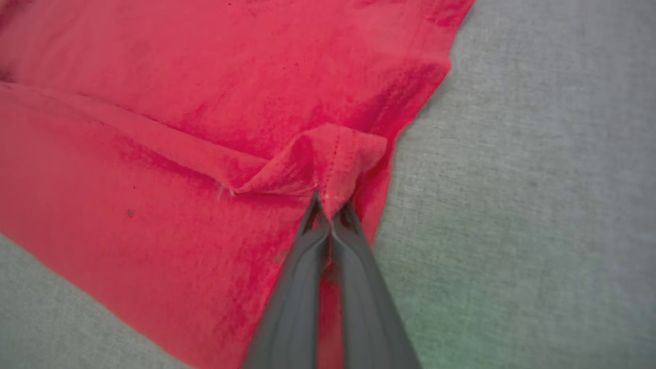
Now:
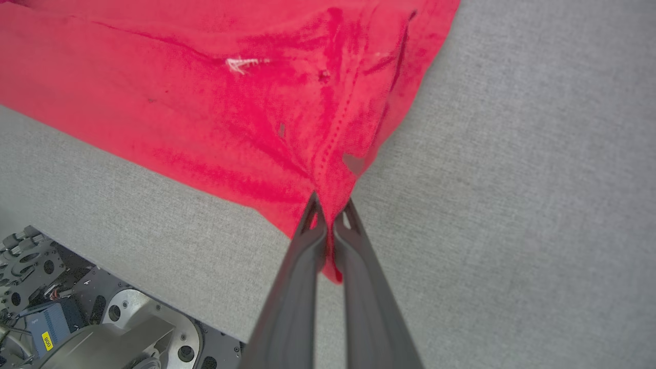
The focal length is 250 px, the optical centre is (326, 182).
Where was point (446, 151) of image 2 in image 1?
[512, 331]
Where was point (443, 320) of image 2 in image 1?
out of view
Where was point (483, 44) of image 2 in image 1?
[530, 151]
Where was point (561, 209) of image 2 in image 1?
out of view
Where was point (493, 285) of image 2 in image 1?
out of view
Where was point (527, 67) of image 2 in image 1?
[605, 178]
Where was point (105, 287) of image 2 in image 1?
out of view
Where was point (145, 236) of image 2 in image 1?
out of view
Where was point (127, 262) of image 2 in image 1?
out of view
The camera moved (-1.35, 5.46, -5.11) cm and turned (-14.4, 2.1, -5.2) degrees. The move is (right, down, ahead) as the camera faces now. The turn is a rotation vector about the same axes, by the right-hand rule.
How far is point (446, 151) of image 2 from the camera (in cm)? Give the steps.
Match in image 1: (512, 331)
Lens distortion: too large to triangulate
Depth by eye ~ 15.2 cm
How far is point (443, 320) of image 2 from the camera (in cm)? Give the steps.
Match in image 1: out of view, so can't triangulate
Depth by eye ~ 15.8 cm
